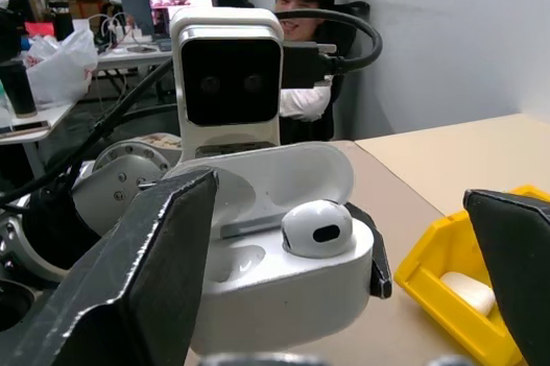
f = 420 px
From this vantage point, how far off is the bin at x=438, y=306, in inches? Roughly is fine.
13
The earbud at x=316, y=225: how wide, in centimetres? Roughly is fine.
2
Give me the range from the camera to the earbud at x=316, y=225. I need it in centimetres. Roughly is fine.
10
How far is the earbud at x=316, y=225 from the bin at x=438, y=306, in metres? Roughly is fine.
0.26
